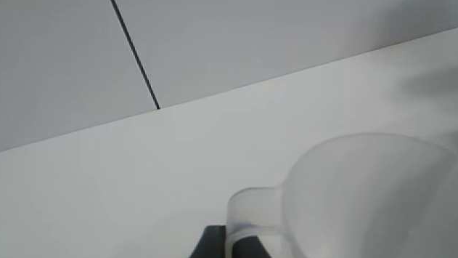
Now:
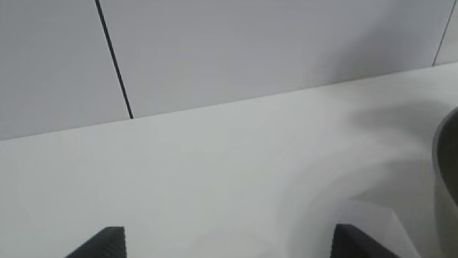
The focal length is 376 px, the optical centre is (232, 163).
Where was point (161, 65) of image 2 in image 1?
[182, 47]
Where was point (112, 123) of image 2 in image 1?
[138, 116]
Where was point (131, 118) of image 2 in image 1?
[158, 108]
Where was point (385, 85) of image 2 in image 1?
[441, 40]
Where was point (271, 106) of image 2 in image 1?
[306, 79]
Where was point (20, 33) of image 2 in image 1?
[33, 30]
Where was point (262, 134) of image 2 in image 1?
[298, 111]
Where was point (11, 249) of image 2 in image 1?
[42, 256]
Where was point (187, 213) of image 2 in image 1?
[219, 207]
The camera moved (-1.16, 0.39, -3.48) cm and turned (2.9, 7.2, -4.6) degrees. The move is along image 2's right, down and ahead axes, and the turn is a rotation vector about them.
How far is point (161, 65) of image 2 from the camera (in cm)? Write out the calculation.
Match in image 1: (182, 47)
Lens distortion: small
Corrected for the turn = (182, 47) rotated by (-2.9, -7.2, 4.6) degrees = (143, 60)
Disparity in x = 143 - 161 = -18 px
Pixels from centre = 143 - 232 = -89 px
Depth = (focal length * move right - pixels from centre * move ahead) / disparity = (376 * (-1.16) - (-89) * (-3.48)) / (-18) = (-436.16 - 309.72) / (-18) = -745.88 / (-18) = 41.4 cm
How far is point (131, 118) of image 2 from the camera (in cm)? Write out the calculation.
Match in image 1: (158, 108)
Lens distortion: small
Corrected for the turn = (158, 108) rotated by (-2.9, -7.2, 4.6) degrees = (112, 118)
Disparity in x = 112 - 131 = -19 px
Pixels from centre = 112 - 232 = -120 px
Depth = (focal length * move right - pixels from centre * move ahead) / disparity = (376 * (-1.16) - (-120) * (-3.48)) / (-19) = (-436.16 - 417.6) / (-19) = -853.76 / (-19) = 44.9 cm
